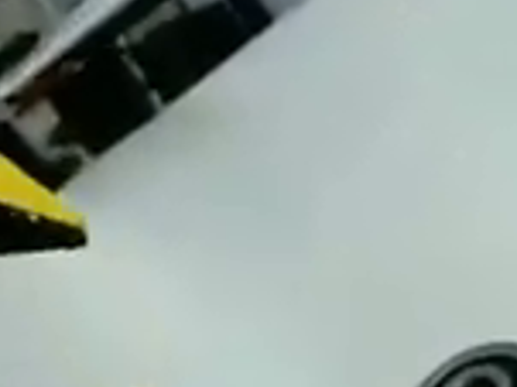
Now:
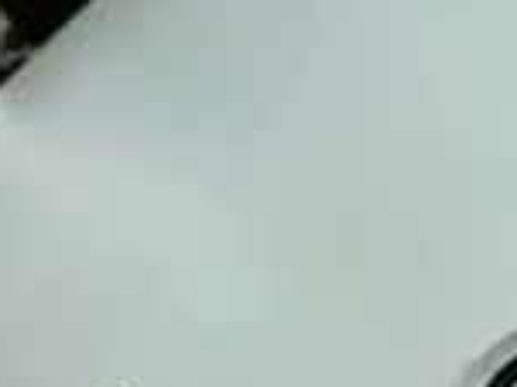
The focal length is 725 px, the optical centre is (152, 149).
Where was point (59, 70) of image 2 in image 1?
[126, 172]
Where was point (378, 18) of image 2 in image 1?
[399, 148]
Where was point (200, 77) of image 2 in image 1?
[255, 185]
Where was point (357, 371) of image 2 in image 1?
out of view
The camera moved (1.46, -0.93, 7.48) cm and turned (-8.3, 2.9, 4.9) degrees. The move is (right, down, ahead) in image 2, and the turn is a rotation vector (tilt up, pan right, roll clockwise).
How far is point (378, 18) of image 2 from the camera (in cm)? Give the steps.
Same point in image 1: (399, 148)
Lens distortion: too large to triangulate
Depth ~ 25.5 cm
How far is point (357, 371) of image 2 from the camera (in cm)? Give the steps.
Same point in image 1: out of view, so can't triangulate
Depth ~ 14.5 cm
